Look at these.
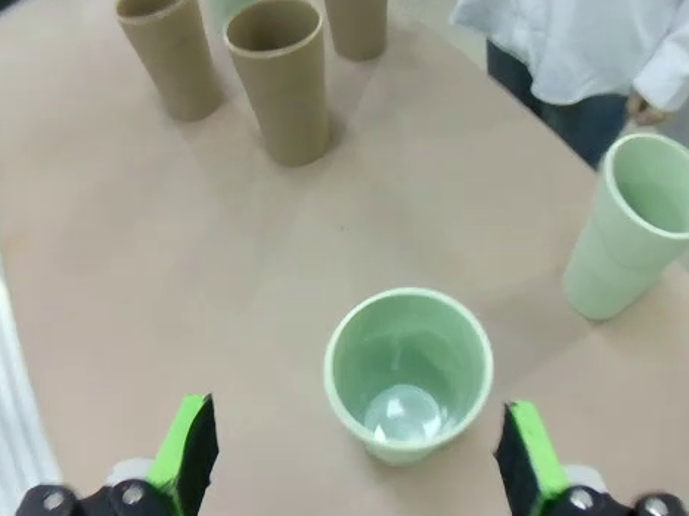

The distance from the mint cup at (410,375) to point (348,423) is 14.7 centimeters.
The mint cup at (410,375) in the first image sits 40.4 centimeters from the camera.
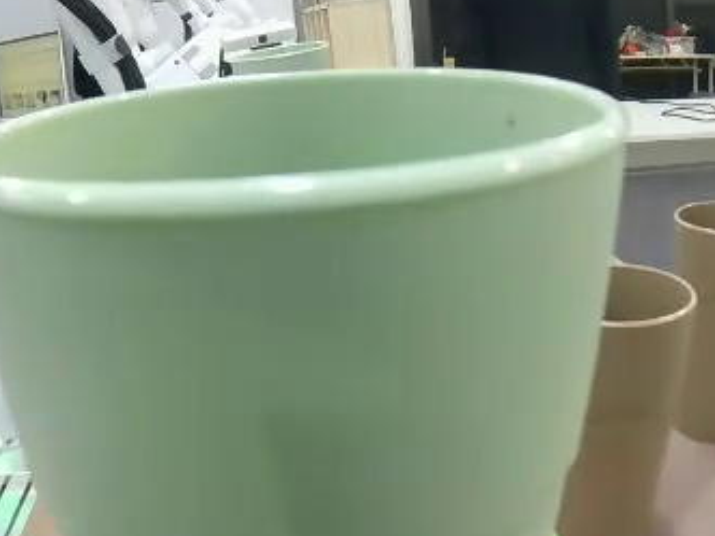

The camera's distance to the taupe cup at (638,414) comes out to 36.9 centimeters.
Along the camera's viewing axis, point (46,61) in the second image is 300.8 centimeters out.
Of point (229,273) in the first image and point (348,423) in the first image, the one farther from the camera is point (229,273) in the first image.
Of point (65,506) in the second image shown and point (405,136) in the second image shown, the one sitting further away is point (405,136) in the second image shown.
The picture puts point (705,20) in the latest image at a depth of 605.0 centimeters.
